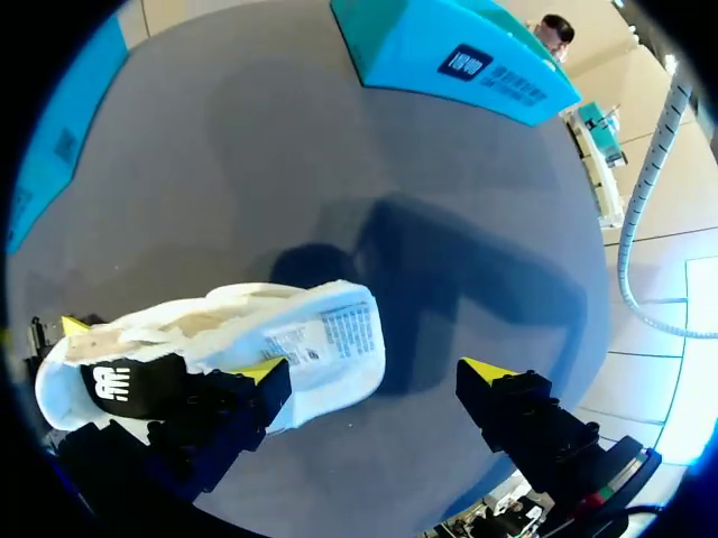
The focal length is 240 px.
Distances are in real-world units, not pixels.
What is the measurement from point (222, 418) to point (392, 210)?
19.8 cm

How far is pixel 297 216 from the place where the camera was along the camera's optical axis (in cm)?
18.0

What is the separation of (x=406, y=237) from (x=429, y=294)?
0.057 metres

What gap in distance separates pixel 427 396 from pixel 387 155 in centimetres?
24.3

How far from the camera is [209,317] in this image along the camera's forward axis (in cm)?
14.0

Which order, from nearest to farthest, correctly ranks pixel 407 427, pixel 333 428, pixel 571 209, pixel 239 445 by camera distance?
pixel 239 445
pixel 333 428
pixel 407 427
pixel 571 209

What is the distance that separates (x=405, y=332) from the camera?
207mm

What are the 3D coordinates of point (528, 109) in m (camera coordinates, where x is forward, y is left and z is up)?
(0.262, -0.262, 0.284)

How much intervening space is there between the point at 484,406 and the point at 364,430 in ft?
0.511

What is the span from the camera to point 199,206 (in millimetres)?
151

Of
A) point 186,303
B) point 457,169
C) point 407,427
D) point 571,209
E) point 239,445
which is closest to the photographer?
point 239,445

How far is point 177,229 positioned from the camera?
144 millimetres

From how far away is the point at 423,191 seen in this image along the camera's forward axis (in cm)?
22.1

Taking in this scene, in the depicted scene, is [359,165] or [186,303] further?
[359,165]

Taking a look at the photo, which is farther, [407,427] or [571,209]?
[571,209]

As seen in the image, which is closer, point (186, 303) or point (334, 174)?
point (186, 303)

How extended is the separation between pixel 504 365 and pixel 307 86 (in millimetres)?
399

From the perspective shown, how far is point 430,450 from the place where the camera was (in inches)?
8.31

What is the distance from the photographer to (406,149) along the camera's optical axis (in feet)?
0.716

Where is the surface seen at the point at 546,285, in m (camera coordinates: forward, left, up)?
(0.291, -0.262, -0.015)

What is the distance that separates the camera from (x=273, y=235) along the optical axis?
0.569 ft

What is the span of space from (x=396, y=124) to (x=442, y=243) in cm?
13.8

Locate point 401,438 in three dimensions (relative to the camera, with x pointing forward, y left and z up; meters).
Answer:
(0.200, -0.027, -0.168)
